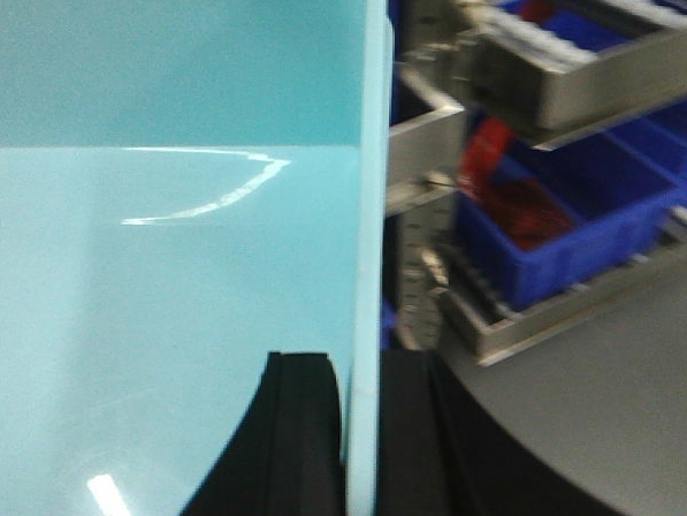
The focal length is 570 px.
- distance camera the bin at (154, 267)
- 20.6 cm
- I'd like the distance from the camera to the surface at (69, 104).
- 23.0 cm
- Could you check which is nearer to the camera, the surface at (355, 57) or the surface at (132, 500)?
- The surface at (132, 500)
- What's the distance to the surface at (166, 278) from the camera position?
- 20.4 cm
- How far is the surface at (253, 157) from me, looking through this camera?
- 22.7 cm
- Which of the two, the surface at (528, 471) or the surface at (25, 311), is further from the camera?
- The surface at (25, 311)
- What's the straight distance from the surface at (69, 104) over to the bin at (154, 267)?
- 8.2 cm
